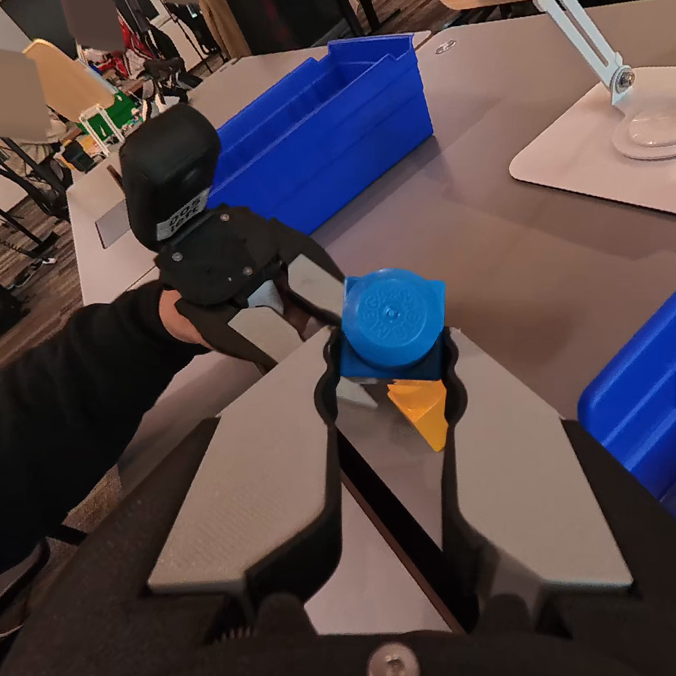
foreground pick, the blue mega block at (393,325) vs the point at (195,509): the point at (195,509)
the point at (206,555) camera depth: 3 inches
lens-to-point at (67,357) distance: 14 inches
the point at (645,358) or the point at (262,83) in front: the point at (645,358)
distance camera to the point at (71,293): 149 inches
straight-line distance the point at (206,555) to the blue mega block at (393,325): 3 inches
